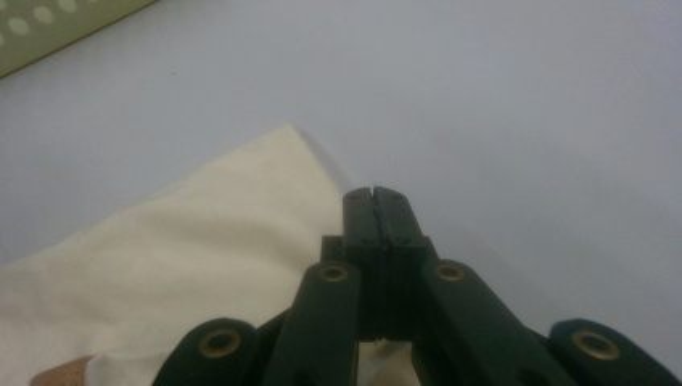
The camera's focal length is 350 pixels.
### Report the depth value at the bare tabletop at (521, 121). Roughly is fine. Say it as you would aloud.
seventeen centimetres

### Compare the depth of the spot at pixel (322, 79) and the bag at (209, 242); which is closer to the camera?
the bag at (209, 242)

### depth of the spot at pixel (224, 291)
Roughly is fine. Say it as you would aloud.
twelve centimetres

### The bare tabletop at (521, 121) from the spot at pixel (591, 296), distance? Roughly is fine. Say it as you would aloud.
eight centimetres

### Estimate how far the bag at (209, 242) lies from the spot at pixel (587, 184) in the physical scene. Roughly is fine. Say it as you would aloud.
sixteen centimetres

